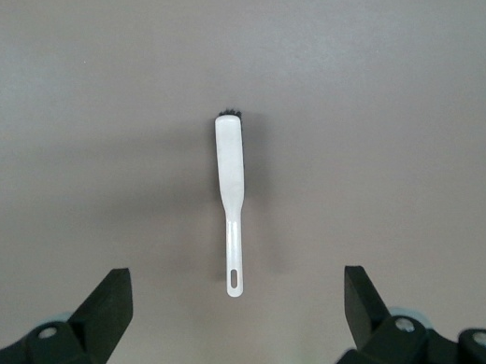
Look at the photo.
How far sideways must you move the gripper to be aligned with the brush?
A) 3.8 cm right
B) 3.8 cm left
B
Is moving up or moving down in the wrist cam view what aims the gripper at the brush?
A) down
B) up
B
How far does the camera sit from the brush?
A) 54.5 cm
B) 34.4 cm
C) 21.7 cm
A
